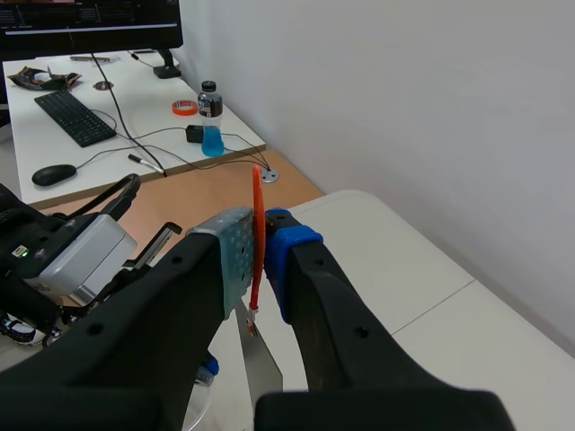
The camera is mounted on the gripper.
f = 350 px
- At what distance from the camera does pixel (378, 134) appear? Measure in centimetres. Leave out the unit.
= 77.4
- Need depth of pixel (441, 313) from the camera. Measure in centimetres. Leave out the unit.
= 49.9
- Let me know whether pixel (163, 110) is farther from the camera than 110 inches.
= no
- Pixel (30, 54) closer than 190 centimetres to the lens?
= yes
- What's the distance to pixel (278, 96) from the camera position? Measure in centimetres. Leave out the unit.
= 104.2
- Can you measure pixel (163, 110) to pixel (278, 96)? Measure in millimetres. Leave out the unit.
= 477
